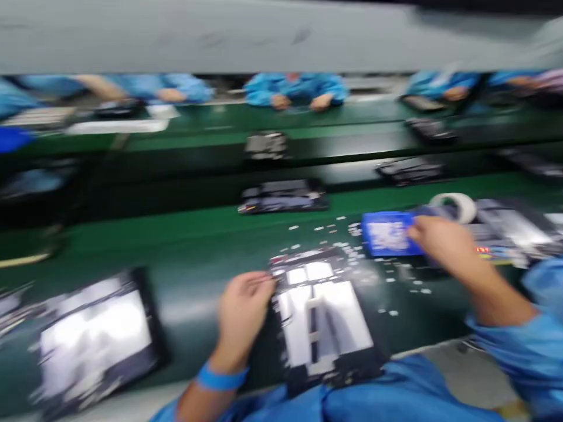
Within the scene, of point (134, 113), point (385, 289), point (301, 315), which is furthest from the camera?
point (134, 113)

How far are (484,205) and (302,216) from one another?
0.550m

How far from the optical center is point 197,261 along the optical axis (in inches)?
19.65

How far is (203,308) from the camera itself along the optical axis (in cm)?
42.7

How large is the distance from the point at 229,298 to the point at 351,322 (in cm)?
21.2

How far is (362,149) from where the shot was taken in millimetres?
1210

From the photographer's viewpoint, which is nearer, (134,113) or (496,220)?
(496,220)

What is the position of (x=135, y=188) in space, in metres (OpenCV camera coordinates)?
(-0.476, -0.100, 0.739)

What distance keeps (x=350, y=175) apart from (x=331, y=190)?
0.467 feet

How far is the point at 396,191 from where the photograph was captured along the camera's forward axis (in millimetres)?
531

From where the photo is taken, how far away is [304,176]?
675 millimetres

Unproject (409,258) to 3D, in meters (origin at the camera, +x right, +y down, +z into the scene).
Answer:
(0.315, 0.156, 0.408)

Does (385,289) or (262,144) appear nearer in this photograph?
(385,289)

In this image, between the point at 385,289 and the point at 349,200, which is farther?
the point at 349,200

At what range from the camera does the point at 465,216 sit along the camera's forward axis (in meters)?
0.306

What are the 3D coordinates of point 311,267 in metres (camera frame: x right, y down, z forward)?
(0.064, 0.156, 0.386)

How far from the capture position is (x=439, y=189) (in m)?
0.507

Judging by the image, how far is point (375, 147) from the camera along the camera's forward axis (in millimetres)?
1178

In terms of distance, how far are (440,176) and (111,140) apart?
3.989 feet

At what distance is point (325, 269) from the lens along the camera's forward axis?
0.374 m

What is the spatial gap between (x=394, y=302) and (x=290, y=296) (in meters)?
0.224

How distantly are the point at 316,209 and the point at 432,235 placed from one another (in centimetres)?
30.8

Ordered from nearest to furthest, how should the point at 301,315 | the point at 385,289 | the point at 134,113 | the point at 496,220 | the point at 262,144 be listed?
the point at 301,315
the point at 385,289
the point at 496,220
the point at 262,144
the point at 134,113
